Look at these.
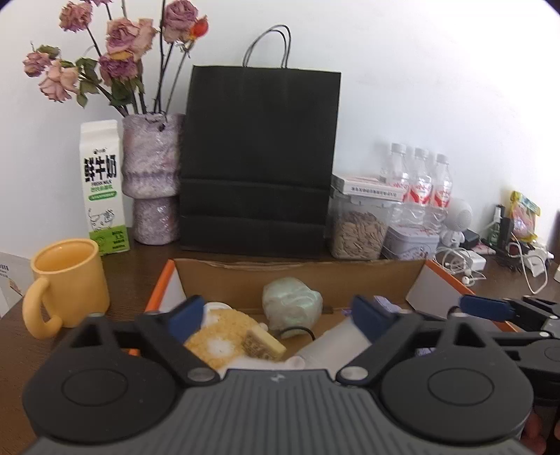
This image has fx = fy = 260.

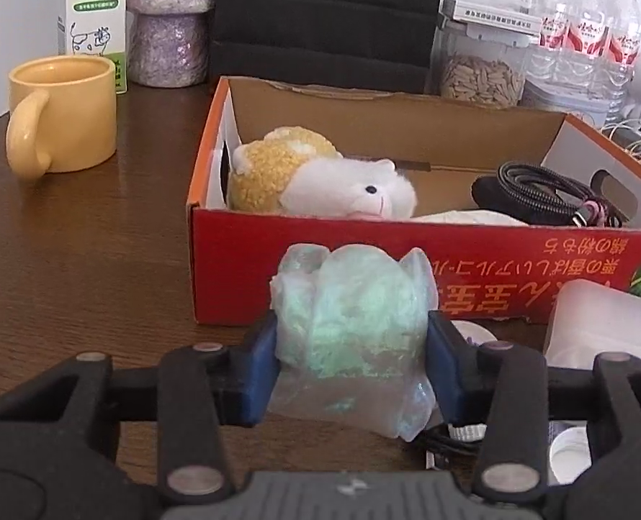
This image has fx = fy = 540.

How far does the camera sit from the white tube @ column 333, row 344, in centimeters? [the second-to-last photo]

Approximately 18.8 cm.

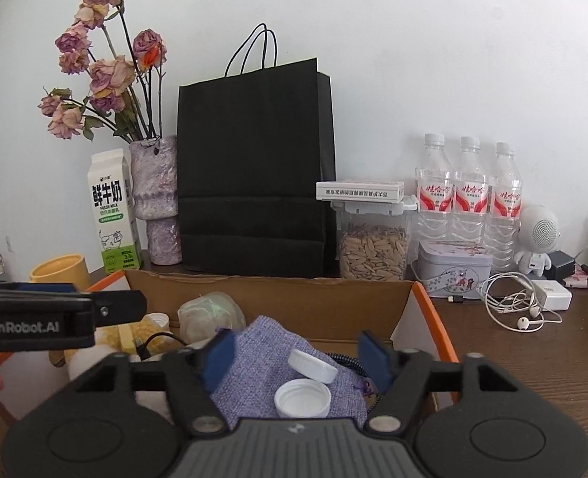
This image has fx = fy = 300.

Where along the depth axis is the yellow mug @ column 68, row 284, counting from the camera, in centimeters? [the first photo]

Approximately 20.4 cm.

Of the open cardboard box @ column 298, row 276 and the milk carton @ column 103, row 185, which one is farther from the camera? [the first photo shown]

The milk carton.

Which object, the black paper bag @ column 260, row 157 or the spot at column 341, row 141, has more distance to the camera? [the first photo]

The spot at column 341, row 141.

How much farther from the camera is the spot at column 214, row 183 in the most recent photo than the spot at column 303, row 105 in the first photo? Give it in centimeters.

8.4 cm.

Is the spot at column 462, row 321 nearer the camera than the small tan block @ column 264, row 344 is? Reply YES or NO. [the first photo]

YES.

